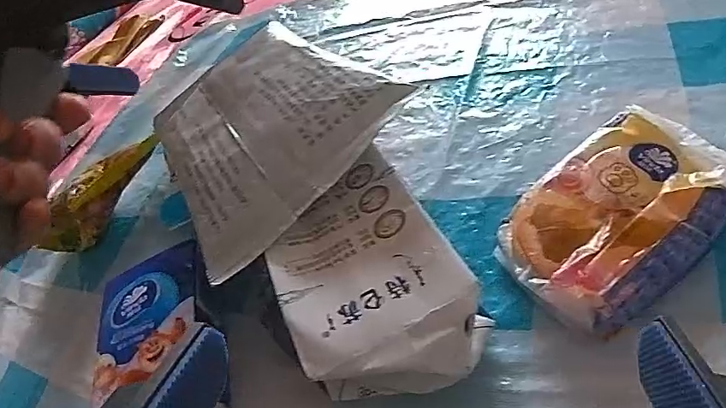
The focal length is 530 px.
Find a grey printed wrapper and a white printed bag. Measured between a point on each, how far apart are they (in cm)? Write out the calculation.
Grey printed wrapper: pixel (270, 138), depth ≈ 18.2 cm
White printed bag: pixel (382, 299), depth ≈ 14.4 cm
Offset across the image ≈ 6.6 cm
Depth offset = 18.2 − 14.4 = 3.8 cm
Total distance = √(offset across the image² + depth offset²) = √(6.6² + 3.8²) = 7.6 cm
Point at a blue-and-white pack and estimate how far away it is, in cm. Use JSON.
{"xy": [138, 316], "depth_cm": 17.0}
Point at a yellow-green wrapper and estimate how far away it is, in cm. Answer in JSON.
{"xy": [91, 198], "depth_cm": 24.4}
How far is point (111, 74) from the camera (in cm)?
26.9
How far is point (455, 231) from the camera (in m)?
0.189
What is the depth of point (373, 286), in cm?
14.8
